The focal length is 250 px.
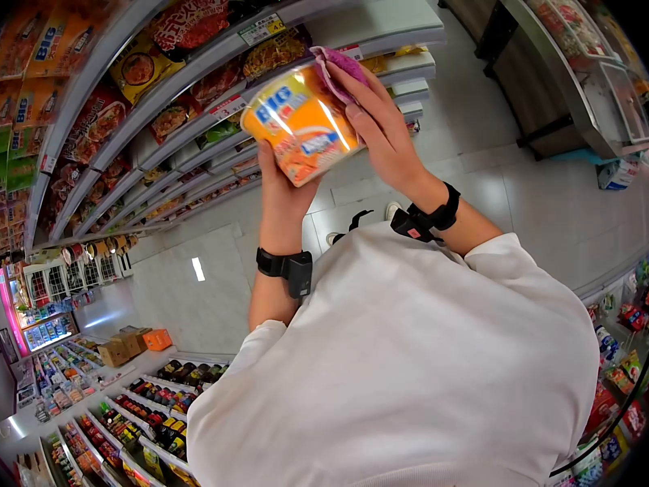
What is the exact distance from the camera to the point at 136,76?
26.1cm

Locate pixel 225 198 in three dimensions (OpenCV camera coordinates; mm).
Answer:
(-576, -266, 1363)

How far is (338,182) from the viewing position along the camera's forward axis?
1.374 meters

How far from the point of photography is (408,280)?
0.913ft

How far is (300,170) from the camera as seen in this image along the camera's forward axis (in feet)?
0.866

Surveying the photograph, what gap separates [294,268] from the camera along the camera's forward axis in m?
0.337

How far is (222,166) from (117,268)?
184.5cm

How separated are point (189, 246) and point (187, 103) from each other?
163.4 centimetres

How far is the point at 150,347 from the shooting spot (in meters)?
1.796

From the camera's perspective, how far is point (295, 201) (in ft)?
1.094

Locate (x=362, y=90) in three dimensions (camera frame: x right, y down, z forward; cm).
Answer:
(4.1, -15.5, 21.6)

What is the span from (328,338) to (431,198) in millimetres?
204

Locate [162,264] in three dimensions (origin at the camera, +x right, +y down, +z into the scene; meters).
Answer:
(-1.426, 0.188, 1.864)

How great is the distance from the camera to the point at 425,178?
0.273 m

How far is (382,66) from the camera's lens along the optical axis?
1.626ft

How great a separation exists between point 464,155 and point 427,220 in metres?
1.087
